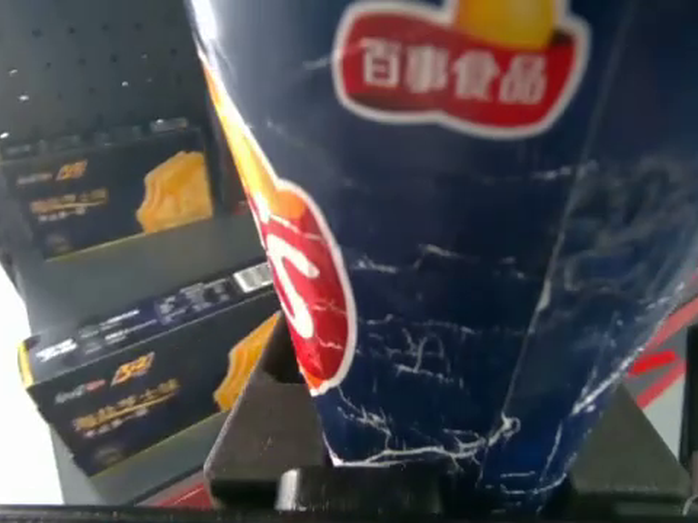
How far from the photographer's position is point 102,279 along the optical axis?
439mm

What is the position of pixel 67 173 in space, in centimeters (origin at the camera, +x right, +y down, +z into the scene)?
(-23.1, -7.2, 41.1)

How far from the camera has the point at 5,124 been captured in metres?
0.395

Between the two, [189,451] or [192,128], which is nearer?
[189,451]

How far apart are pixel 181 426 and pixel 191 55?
32.0cm

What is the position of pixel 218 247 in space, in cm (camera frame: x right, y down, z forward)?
(-13.0, -1.4, 49.2)

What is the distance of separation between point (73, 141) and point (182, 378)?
233mm

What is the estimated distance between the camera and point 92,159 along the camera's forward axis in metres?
0.415

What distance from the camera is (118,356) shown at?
0.270 metres

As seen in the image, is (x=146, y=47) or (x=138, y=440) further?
(x=146, y=47)

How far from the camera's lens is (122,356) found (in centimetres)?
27.1

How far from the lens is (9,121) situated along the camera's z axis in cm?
39.6

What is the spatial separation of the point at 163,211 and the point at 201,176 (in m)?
0.050

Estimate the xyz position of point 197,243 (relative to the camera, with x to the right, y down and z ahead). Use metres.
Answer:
(-0.151, -0.018, 0.492)

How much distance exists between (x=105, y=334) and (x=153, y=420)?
83 millimetres

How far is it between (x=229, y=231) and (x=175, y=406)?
230mm

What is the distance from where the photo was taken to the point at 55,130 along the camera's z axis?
417mm

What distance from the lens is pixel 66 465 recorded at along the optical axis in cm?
31.7

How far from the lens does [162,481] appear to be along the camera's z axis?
0.317m

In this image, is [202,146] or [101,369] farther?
[202,146]

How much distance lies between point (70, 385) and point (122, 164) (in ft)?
0.751
